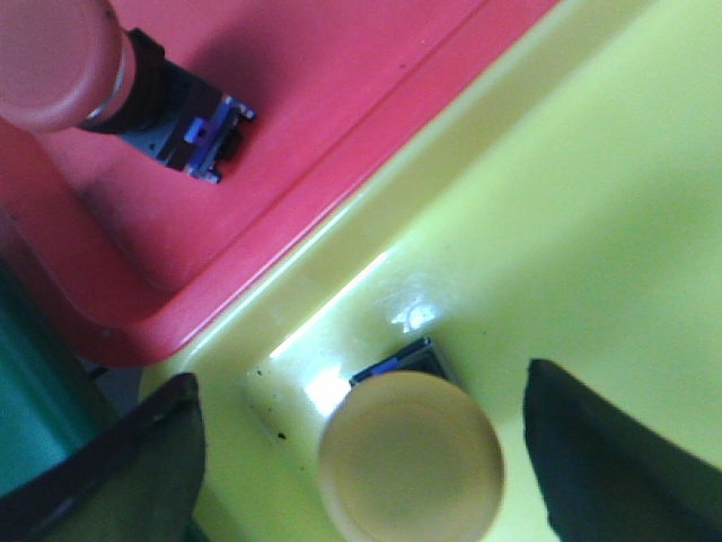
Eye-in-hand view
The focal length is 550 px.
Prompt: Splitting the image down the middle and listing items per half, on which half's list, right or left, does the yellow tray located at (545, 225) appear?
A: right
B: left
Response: A: right

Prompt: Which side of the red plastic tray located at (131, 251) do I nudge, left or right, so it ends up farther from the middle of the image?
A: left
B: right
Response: B: right

